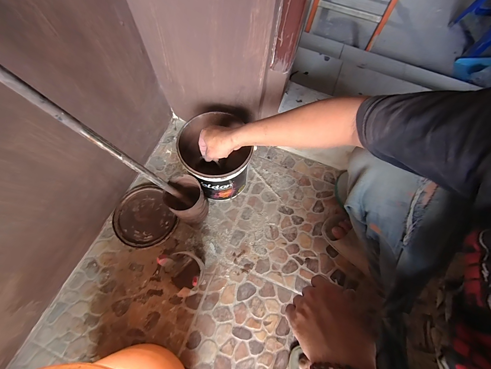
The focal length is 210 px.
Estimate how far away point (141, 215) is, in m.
0.593
